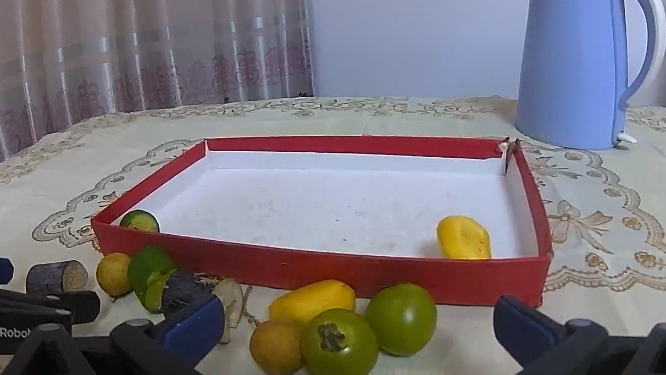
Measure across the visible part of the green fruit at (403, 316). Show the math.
Actual size ~ 3.3 cm
Edge pixels: (388, 287), (420, 349)
Apparent size = sqrt((420 - 388)**2 + (349 - 287)**2) = 70 px
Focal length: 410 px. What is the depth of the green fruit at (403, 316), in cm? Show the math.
Depth = focal length * actual size / apparent size = 410 * 3.3 / 70 = 19.3 cm
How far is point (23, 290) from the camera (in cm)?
23.1
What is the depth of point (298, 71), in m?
1.430
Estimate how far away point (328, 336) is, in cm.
16.2
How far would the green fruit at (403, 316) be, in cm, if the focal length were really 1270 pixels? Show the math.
Depth = focal length * actual size / apparent size = 1270 * 3.3 / 70 = 59.9 cm
